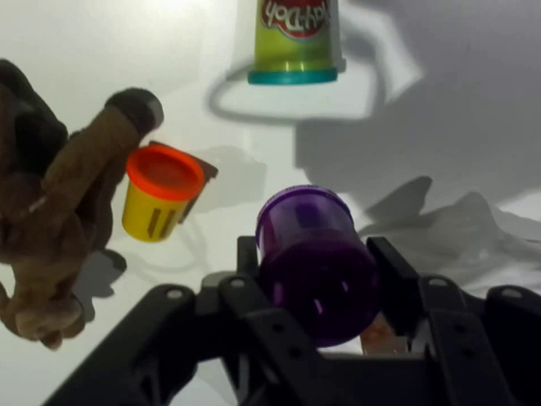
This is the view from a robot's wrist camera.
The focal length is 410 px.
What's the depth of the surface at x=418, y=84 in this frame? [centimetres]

Maybe 27 centimetres.

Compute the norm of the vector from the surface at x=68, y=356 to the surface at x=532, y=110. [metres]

Approximately 0.45 metres.

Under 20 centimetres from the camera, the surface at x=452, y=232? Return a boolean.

false

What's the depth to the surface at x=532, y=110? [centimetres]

The depth is 28 centimetres.

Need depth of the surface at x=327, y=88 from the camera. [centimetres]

The camera is 27 centimetres from the surface at x=327, y=88.

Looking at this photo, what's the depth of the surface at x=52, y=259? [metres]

The camera is 0.27 metres from the surface at x=52, y=259.

